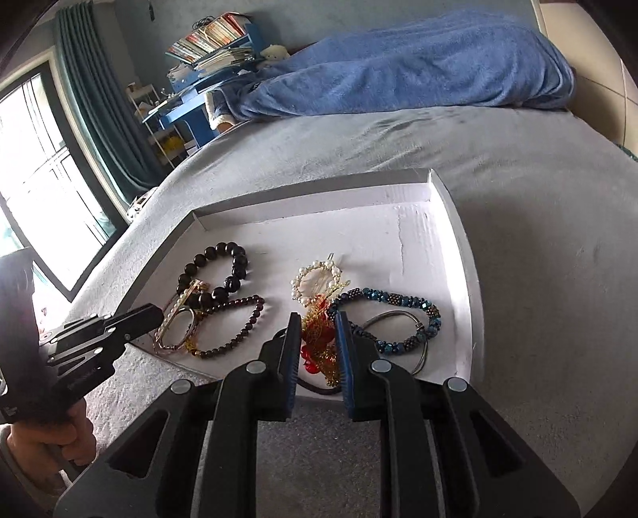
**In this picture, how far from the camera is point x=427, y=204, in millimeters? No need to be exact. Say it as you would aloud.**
two hundred seven millimetres

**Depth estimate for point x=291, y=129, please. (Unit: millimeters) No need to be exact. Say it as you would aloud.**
six hundred twenty-eight millimetres

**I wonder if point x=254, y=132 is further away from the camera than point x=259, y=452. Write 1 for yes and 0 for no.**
1

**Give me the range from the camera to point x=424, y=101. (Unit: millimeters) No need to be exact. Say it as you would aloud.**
five hundred sixty-six millimetres

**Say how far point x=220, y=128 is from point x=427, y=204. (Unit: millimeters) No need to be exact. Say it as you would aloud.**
nine hundred forty-five millimetres

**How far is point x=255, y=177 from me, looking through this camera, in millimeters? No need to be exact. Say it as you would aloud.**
four hundred seven millimetres

